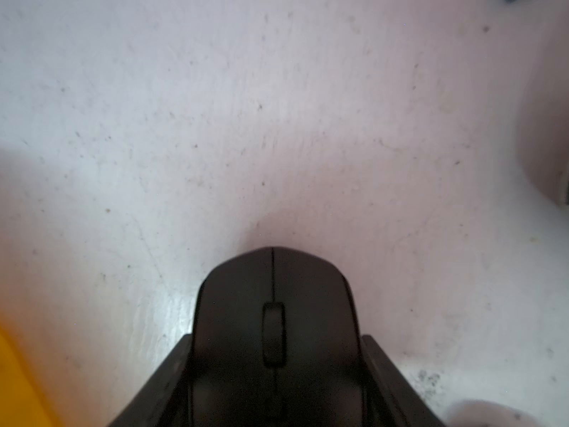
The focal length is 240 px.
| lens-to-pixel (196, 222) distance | 4 inches |
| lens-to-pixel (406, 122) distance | 4 inches |
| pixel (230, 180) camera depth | 4 inches |
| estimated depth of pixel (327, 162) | 4 inches |
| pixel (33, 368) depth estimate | 4 inches |
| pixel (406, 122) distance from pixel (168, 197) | 4 inches |
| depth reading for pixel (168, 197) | 4 inches |
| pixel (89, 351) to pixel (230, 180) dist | 4 inches |
